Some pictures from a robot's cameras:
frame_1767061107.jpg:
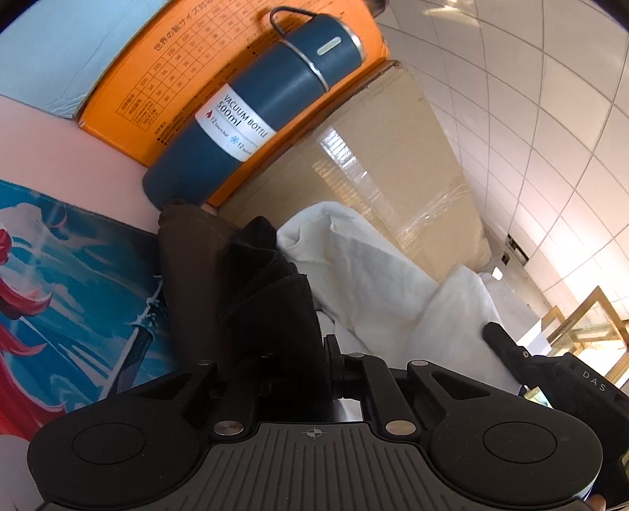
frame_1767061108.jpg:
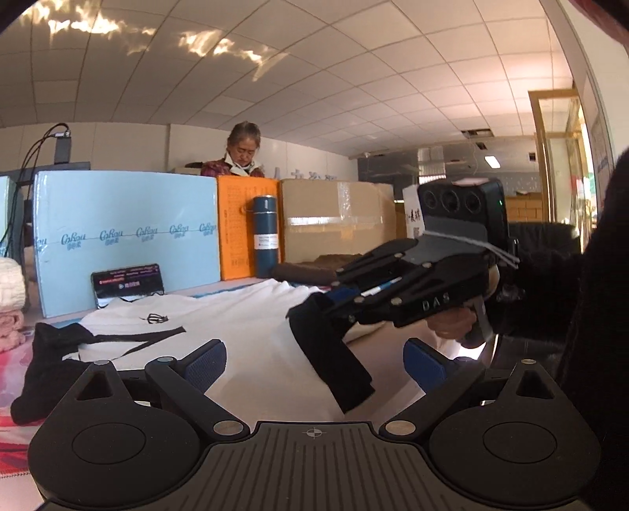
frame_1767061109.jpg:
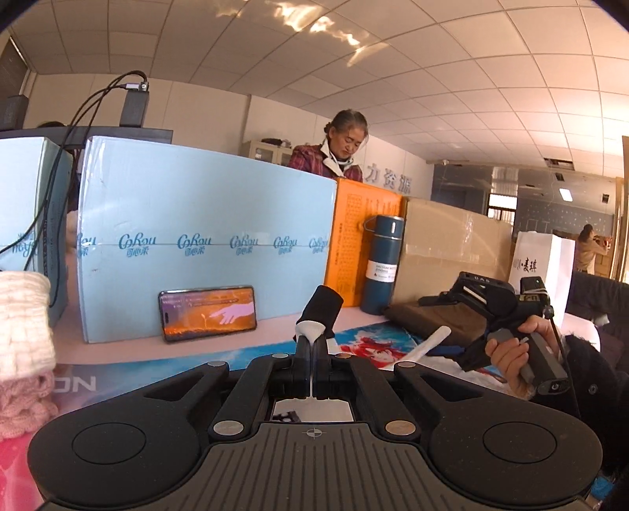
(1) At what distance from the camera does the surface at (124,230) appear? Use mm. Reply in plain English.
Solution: Approximately 321 mm.
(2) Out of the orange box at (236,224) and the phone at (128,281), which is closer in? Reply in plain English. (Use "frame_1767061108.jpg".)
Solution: That would be the phone.
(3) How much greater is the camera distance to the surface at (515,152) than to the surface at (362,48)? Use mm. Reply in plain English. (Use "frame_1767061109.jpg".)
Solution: Roughly 1569 mm farther from the camera.
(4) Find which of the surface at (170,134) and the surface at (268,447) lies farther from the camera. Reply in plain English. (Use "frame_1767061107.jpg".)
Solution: Looks like the surface at (170,134).
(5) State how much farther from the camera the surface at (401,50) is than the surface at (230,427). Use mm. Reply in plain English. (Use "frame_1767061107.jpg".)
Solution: Around 2324 mm deeper.
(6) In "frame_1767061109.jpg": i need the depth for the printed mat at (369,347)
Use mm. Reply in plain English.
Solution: Depth: 464 mm.
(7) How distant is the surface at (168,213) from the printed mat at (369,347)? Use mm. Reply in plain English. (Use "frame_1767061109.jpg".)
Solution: Approximately 369 mm.
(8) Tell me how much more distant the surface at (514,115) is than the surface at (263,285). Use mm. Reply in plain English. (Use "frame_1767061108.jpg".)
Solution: That's about 2614 mm.
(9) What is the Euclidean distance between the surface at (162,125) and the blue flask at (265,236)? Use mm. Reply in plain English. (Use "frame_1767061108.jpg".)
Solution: The distance is about 4180 mm.
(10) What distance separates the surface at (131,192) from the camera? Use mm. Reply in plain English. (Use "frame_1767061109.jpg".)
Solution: The depth is 316 mm.
